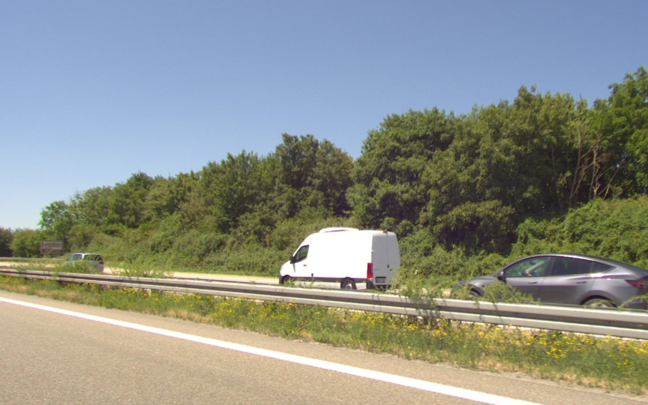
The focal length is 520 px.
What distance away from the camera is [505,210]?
3264 centimetres

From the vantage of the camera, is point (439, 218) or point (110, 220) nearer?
point (439, 218)

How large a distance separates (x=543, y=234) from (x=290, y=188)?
93.0ft

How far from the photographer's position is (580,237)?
2920 centimetres

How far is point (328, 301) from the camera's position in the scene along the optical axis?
10034 mm

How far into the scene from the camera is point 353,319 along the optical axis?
10058mm

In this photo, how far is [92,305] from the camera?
1545cm

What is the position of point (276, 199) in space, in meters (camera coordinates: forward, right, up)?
(55.70, -4.90, 0.26)

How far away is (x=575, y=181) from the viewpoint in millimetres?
37487

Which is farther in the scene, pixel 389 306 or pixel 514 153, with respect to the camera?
pixel 514 153

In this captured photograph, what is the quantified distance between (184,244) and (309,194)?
661 inches

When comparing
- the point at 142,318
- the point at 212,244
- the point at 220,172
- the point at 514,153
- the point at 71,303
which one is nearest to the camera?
the point at 142,318

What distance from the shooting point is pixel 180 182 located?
75.7 meters

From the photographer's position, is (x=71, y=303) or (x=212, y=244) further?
(x=212, y=244)

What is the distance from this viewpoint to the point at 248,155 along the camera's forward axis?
60.0m

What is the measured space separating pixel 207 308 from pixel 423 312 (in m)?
5.79

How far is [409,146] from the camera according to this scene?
41428 millimetres

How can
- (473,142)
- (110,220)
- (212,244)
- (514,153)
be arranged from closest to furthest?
1. (514,153)
2. (473,142)
3. (212,244)
4. (110,220)

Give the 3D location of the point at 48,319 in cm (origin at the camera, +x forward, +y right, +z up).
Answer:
(1223, -622, -258)

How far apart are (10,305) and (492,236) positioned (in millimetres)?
26428

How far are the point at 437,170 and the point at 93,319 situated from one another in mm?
26780

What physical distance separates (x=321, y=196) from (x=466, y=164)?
20.2m

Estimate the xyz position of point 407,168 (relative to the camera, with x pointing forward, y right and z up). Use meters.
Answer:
(39.66, 6.37, 2.48)
